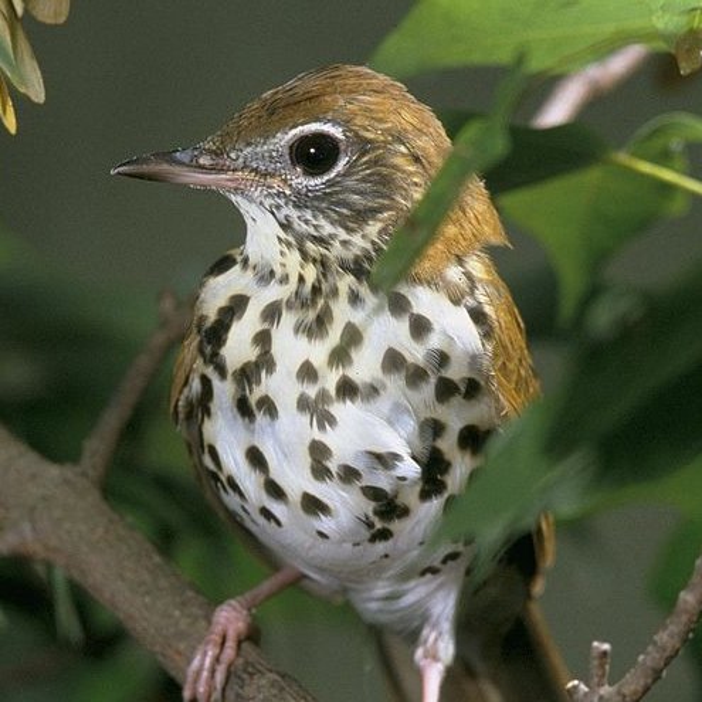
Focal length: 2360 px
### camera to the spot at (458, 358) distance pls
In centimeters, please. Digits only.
48.0

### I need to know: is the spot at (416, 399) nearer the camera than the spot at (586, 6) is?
No

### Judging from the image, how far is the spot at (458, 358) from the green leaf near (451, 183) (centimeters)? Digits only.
16.1

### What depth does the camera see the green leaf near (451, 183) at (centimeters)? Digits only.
32.2

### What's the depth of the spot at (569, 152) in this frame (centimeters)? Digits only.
42.4

